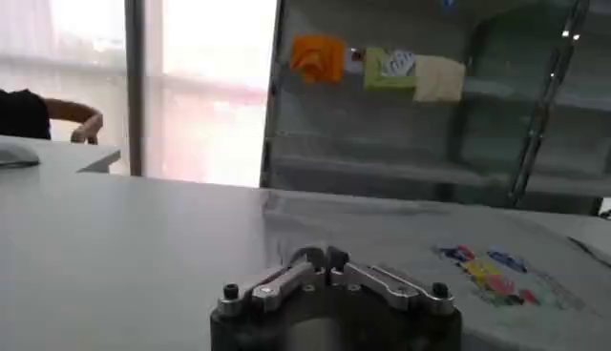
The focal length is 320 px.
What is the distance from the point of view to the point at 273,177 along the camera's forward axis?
1.550 meters

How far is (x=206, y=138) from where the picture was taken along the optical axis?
5.559 feet

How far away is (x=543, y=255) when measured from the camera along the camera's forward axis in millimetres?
520

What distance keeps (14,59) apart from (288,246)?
1.930m

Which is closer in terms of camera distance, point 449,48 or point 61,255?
point 61,255

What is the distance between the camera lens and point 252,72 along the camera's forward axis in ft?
5.225

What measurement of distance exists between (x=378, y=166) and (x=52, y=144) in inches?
39.43

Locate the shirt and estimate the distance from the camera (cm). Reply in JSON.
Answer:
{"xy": [401, 238], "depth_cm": 50.5}

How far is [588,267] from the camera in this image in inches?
19.65

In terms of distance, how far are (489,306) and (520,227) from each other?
1.120 ft

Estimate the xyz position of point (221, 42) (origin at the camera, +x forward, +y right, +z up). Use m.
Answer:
(1.554, -0.424, 0.679)

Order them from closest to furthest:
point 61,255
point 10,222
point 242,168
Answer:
point 61,255 < point 10,222 < point 242,168

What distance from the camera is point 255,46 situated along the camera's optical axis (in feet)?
5.118

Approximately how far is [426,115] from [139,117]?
148.0 cm

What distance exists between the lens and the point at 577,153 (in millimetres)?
1733

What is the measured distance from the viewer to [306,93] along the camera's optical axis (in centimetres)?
147.1

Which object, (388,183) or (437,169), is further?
(388,183)

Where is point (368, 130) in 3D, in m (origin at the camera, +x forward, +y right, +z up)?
(1.557, 0.304, 0.243)
